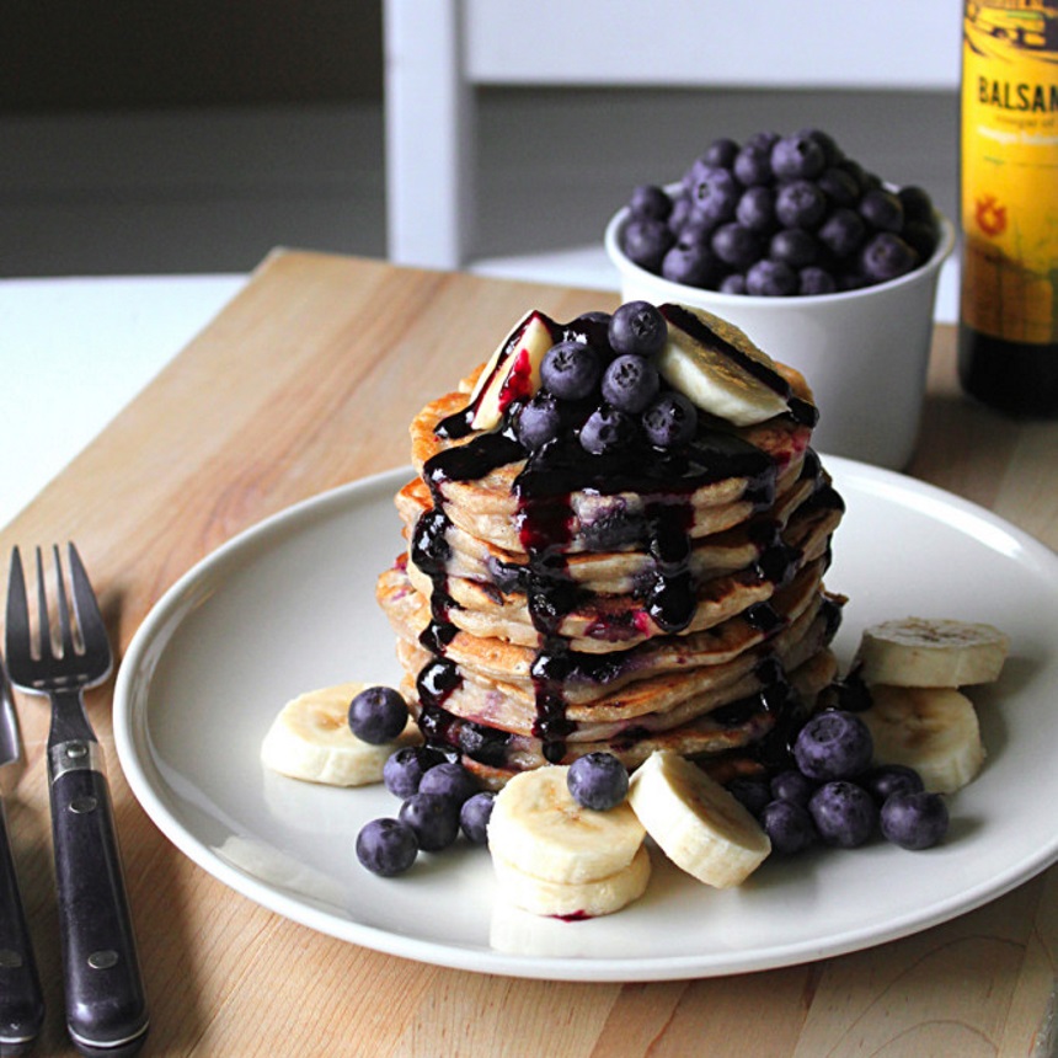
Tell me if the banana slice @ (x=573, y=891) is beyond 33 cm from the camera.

Yes.

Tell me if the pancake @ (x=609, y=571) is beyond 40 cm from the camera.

Yes.

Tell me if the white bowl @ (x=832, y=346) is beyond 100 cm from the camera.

No.

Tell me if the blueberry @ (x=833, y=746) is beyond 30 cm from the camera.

Yes.

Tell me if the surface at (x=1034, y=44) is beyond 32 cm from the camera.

Yes.

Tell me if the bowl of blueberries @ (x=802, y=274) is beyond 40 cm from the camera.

Yes.

